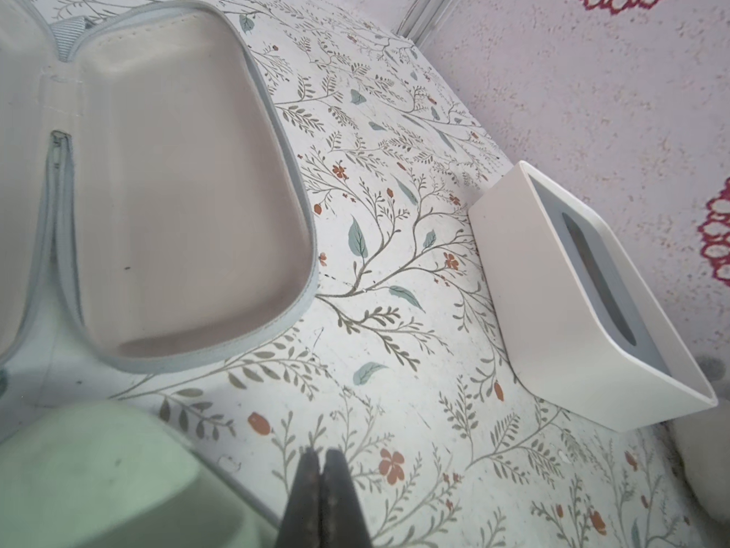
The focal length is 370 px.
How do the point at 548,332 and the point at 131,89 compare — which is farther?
the point at 548,332

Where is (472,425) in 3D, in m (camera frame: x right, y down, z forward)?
(0.056, 0.076, 0.208)

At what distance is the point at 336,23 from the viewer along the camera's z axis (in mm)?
438

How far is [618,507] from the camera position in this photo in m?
0.25

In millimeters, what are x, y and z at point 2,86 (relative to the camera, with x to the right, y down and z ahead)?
(-149, -72, 135)

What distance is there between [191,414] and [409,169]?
0.860 ft

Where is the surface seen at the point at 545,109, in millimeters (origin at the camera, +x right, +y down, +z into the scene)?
(250, -218, 539)

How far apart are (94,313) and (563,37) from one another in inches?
24.27

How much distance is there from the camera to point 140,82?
17.5 centimetres

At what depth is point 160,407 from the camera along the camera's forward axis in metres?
0.12

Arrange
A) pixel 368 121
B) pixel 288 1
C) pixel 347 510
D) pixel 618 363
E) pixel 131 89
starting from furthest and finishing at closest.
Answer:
pixel 288 1, pixel 368 121, pixel 618 363, pixel 131 89, pixel 347 510

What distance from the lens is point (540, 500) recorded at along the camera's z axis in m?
0.21

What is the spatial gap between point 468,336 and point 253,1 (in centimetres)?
35.6

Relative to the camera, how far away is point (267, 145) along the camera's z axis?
149 millimetres

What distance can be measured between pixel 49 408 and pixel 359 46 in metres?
0.45

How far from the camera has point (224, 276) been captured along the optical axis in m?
0.14

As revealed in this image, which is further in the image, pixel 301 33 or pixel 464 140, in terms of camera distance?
pixel 464 140

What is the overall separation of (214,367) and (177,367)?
19 mm

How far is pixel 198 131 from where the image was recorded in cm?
16.3

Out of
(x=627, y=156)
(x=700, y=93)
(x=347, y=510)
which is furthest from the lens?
(x=627, y=156)

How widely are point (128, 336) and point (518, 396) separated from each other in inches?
8.76

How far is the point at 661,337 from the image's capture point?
0.973 ft
